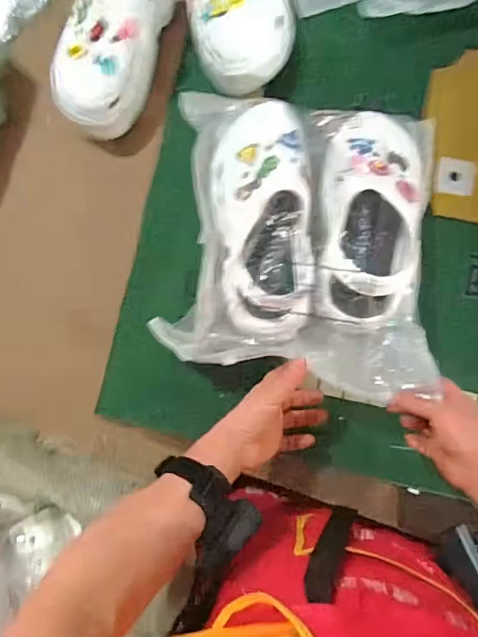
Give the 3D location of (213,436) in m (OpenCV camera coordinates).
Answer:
(-0.023, 0.107, 0.438)

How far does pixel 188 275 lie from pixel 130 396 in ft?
0.549

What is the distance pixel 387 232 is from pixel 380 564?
31.1 centimetres

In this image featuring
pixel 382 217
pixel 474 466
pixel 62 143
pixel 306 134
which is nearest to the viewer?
pixel 474 466

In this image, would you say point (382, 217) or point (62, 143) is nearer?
point (382, 217)

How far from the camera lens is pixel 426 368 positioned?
19.87 inches

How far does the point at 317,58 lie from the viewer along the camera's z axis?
654 millimetres

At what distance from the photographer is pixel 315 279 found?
1.725 ft

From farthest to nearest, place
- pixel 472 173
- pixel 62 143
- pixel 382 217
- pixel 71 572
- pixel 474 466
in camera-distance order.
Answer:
pixel 62 143 > pixel 472 173 > pixel 382 217 > pixel 474 466 > pixel 71 572

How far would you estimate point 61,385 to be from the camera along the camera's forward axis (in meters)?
0.739

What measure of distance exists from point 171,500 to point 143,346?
276 mm

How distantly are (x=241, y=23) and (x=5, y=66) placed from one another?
0.990 feet

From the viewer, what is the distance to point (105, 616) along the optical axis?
0.291m

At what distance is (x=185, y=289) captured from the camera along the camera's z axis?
0.617 meters

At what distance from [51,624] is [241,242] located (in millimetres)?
374

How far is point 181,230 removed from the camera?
626 mm

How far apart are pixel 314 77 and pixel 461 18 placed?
0.184 m

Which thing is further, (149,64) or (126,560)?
(149,64)

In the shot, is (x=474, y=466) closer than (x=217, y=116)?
Yes

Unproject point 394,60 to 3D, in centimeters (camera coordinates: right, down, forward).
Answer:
(19.2, -32.0, 64.9)

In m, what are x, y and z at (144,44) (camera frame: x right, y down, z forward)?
(-0.117, -0.333, 0.627)

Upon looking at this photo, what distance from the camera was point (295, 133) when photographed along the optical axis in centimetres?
56.3

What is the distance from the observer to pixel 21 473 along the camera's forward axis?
49.7 cm
